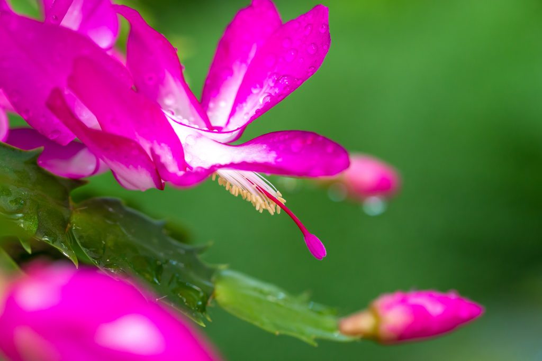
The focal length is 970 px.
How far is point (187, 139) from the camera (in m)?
0.17
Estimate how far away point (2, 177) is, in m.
0.17
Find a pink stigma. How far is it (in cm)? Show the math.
Pixel: (307, 234)
Endpoints: (257, 186), (324, 256)
Span in the image = √((324 − 257)² + (256 − 186)²) = 97 px
True span ≈ 1.7 cm
Distance from the camera = focal length × true span ÷ span in the image = 970 × 1.7 ÷ 97 = 17.0 cm
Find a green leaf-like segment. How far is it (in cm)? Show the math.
Pixel: (275, 308)
Endpoints: (215, 285), (357, 339)
Span in the image = √((357 − 215)² + (339 − 285)²) = 152 px
True span ≈ 3.2 cm
Distance from the camera = focal length × true span ÷ span in the image = 970 × 3.2 ÷ 152 = 20.4 cm
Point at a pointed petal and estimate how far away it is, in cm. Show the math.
Pixel: (262, 155)
Endpoints: (186, 155), (346, 155)
Span in the image = 346 − 186 = 160 px
True span ≈ 2.7 cm
Distance from the camera = focal length × true span ÷ span in the image = 970 × 2.7 ÷ 160 = 16.4 cm
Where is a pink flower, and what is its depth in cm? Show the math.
Pixel: (410, 316)
Endpoints: (339, 327), (481, 307)
Span in the image = √((481 − 339)² + (327 − 307)²) = 143 px
True span ≈ 3.1 cm
Distance from the camera = focal length × true span ÷ span in the image = 970 × 3.1 ÷ 143 = 21.0 cm
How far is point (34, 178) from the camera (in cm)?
17.3
